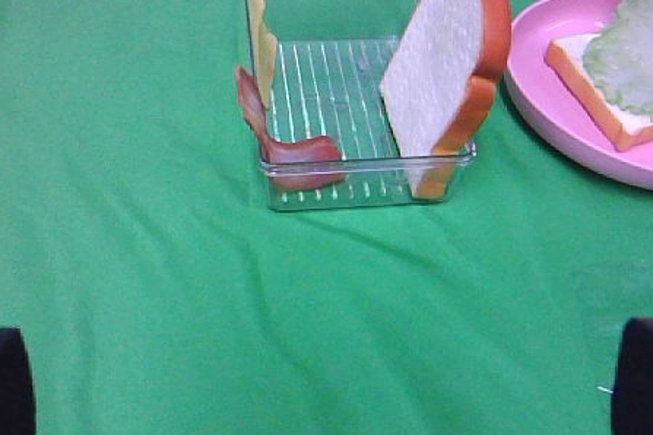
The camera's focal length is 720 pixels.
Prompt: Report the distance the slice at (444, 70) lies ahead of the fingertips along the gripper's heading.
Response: 33cm

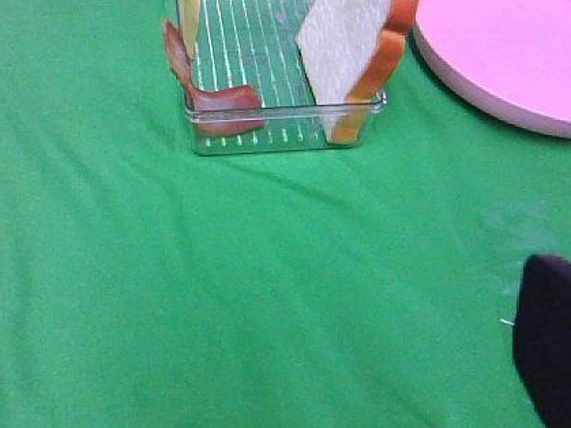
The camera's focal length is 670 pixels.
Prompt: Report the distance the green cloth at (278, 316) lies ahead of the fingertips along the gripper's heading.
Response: 22cm

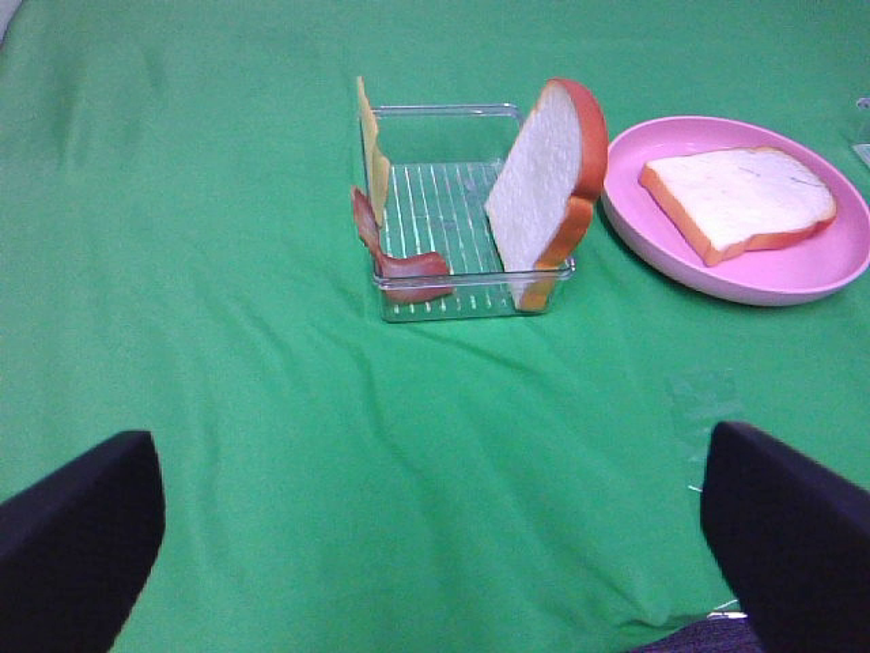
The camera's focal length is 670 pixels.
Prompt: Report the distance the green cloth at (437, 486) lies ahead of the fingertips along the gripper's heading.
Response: 22cm

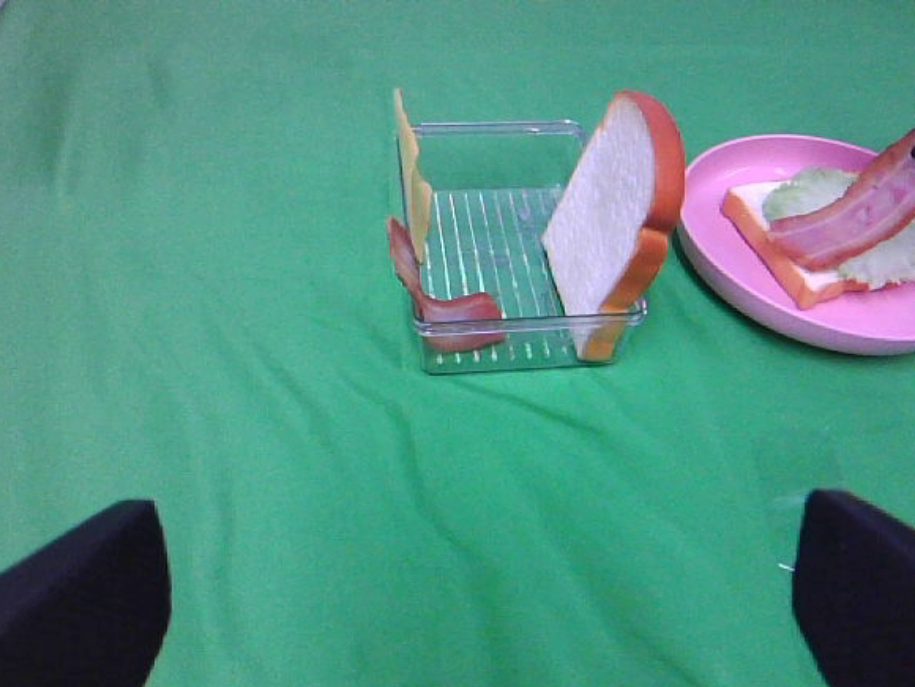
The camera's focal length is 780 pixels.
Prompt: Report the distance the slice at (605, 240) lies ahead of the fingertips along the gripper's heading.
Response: 33cm

